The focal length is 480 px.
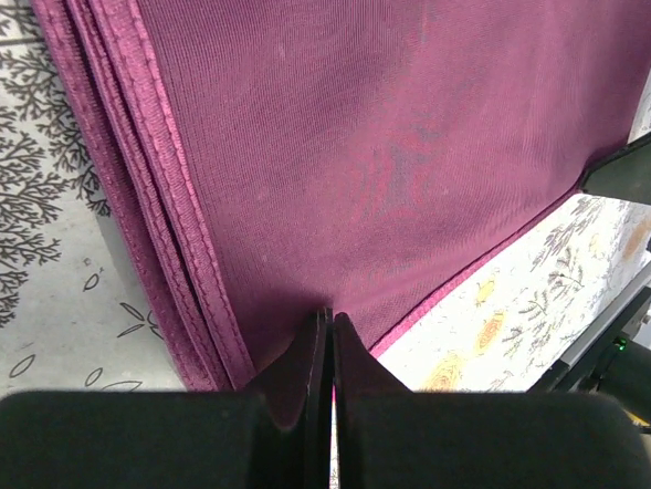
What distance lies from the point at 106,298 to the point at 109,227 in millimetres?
16

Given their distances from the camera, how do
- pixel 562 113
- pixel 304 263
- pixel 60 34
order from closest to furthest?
pixel 60 34 → pixel 304 263 → pixel 562 113

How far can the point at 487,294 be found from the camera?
0.771 feet

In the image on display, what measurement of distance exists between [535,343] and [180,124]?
296 mm

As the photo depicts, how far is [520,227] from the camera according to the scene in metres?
0.219

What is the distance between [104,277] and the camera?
10.0 centimetres

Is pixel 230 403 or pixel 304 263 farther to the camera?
pixel 304 263

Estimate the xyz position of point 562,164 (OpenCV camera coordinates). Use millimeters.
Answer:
(112, -38, 222)

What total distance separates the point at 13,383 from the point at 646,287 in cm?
56.7

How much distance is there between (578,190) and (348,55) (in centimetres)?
18.3

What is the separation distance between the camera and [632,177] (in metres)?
0.240

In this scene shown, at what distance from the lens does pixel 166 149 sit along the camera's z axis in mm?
93

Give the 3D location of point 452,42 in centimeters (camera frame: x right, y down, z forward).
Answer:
(3.8, -6.0, 14.1)

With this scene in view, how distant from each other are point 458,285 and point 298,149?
0.368ft

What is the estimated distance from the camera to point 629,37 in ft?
0.715

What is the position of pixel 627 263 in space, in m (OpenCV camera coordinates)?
(0.262, 0.017, 0.403)

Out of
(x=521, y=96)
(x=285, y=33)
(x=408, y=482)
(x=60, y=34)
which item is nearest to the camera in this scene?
(x=408, y=482)

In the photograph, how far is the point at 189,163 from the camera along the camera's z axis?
100 mm

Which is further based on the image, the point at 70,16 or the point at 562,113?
the point at 562,113

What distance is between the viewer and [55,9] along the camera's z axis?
76mm

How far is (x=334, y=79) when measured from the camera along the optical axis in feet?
0.384

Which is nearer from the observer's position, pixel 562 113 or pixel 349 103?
pixel 349 103
